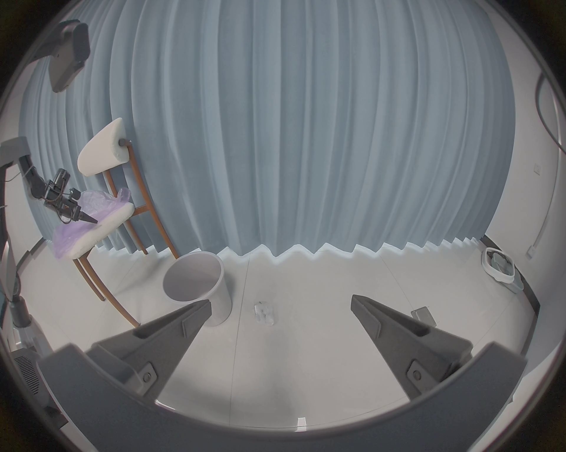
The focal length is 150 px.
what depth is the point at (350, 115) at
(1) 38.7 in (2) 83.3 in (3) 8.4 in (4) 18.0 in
4
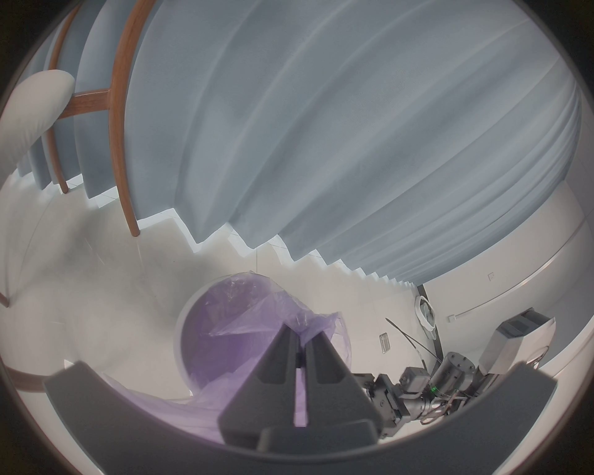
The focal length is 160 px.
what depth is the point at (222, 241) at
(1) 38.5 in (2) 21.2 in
2
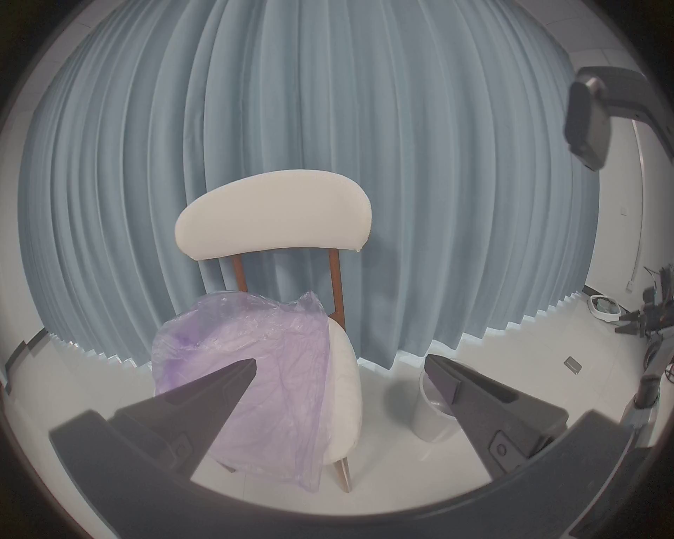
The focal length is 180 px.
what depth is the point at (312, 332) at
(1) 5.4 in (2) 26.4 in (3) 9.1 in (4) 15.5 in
4
